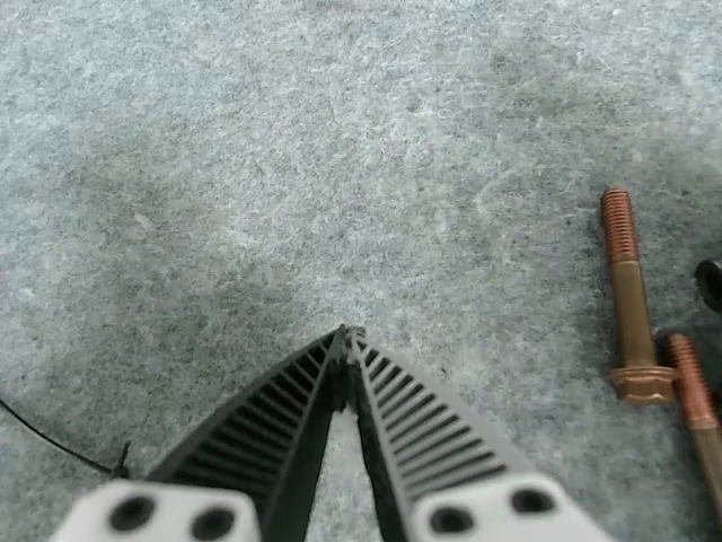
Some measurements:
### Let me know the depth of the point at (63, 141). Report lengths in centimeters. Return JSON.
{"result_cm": 22.0}

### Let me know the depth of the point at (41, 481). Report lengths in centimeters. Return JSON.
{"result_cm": 17.5}

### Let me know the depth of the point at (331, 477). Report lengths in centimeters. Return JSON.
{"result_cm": 16.4}

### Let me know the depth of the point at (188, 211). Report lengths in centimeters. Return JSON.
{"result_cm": 20.2}

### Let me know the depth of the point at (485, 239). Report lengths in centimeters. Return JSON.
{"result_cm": 18.3}

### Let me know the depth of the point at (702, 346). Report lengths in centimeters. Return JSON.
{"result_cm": 16.4}

